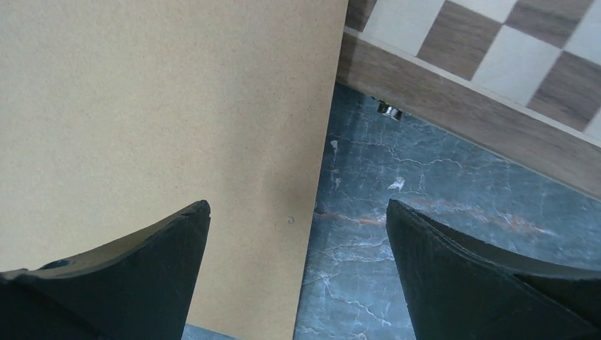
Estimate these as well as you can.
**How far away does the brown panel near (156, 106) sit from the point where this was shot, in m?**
about 0.184m

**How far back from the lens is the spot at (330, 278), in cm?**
about 21.9cm

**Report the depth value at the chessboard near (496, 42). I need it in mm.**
about 150mm

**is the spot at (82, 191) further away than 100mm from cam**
yes

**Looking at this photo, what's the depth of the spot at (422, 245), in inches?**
about 4.2in

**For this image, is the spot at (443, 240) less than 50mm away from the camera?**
no

